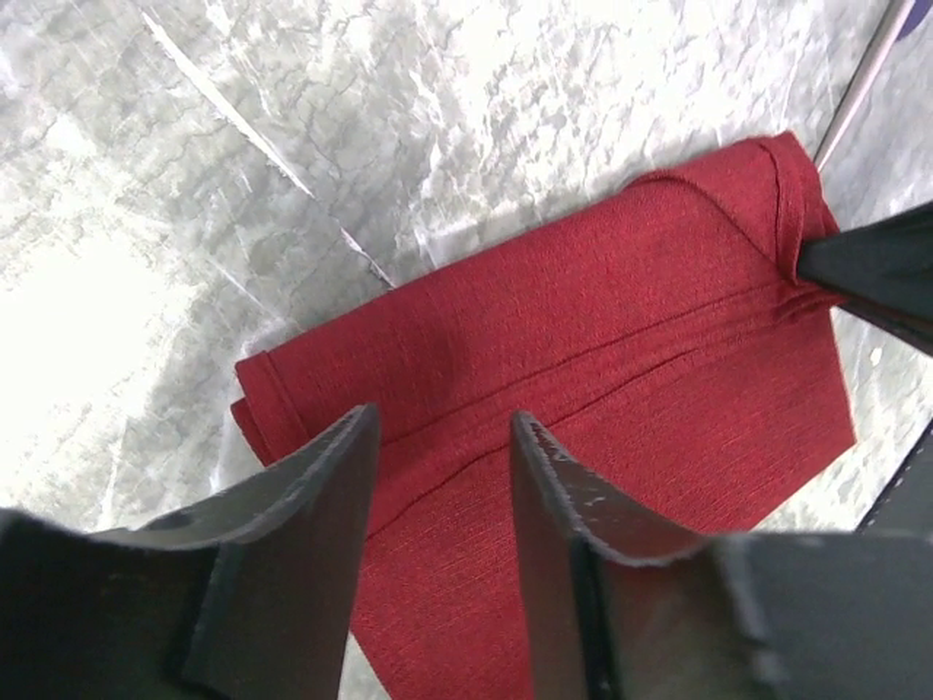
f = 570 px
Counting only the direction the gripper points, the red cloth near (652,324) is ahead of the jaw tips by 7.2 cm.
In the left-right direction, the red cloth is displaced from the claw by 7.9 cm to the right.
